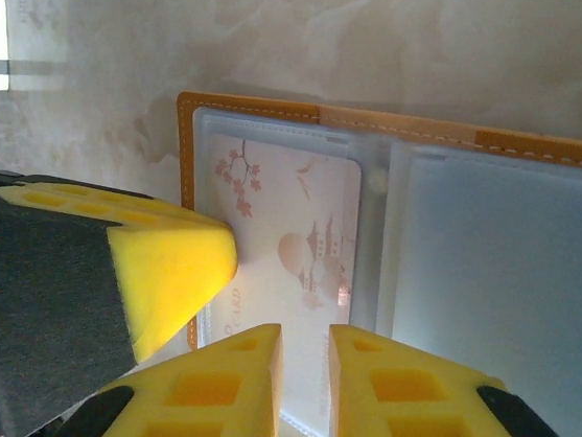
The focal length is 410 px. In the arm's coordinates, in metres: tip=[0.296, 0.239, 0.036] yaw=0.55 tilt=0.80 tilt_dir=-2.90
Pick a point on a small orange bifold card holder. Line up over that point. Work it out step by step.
Small orange bifold card holder: pixel (479, 246)
Spot straight below the gripper: (360, 312)
Error right in the picture: about 0.029 m
Error up in the picture: about 0.026 m
Picture right, in the arm's axes = (cos(yaw), sin(yaw)) = (cos(0.55), sin(0.55)) = (0.853, 0.523)
Picture up, in the arm's axes = (-sin(yaw), cos(yaw)) = (-0.523, 0.853)
Move = error right * picture right + error up * picture up = 0.029 * (0.853, 0.523) + 0.026 * (-0.523, 0.853) = (0.011, 0.037) m
Target = tip + move = (0.296, 0.239) + (0.011, 0.037) = (0.307, 0.276) m
Distance to move = sqrt(0.011^2 + 0.037^2) = 0.039 m
Lined up already (within 0.02 m)? 0.039 >= 0.02, so no
